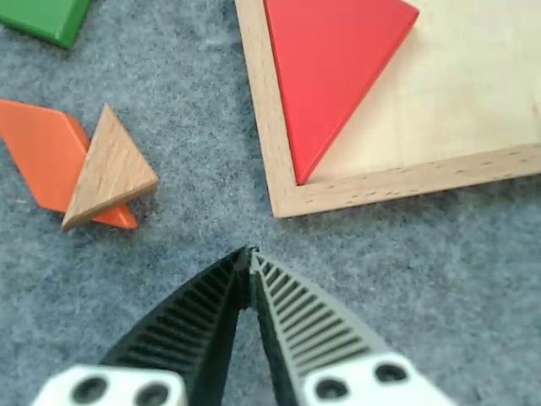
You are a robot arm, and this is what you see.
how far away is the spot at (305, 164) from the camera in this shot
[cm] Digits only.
12.4
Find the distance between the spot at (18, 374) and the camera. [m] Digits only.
0.145
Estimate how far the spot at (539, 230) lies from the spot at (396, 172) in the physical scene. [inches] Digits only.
2.0
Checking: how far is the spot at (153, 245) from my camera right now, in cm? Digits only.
14.0
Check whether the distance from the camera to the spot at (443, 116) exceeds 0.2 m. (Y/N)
N
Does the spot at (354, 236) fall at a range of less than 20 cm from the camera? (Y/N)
Y
